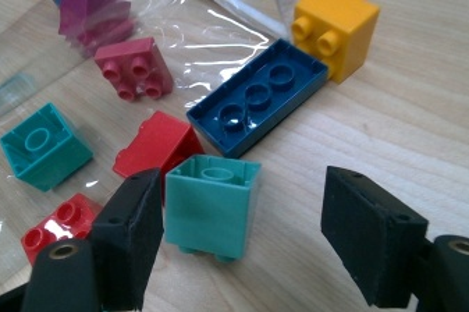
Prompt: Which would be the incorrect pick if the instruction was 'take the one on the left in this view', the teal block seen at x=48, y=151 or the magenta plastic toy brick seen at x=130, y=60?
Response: the magenta plastic toy brick

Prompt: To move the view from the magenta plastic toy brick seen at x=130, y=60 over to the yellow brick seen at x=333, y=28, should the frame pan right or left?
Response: right

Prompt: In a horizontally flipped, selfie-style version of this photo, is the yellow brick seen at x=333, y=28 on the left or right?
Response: left

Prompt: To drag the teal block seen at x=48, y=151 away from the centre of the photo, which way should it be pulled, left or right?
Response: left

